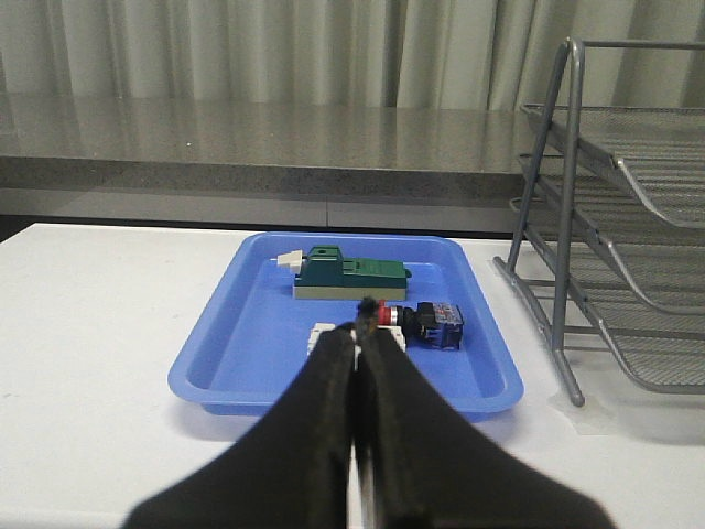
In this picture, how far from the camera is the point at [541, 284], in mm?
approximately 571 millimetres
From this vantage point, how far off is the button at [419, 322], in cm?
approximately 47.8 centimetres
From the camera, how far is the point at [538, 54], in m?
approximately 1.173 metres
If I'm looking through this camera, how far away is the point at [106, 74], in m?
approximately 1.198 metres
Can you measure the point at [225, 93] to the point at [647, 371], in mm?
approximately 1034 millimetres
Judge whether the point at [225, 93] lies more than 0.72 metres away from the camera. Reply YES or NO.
YES
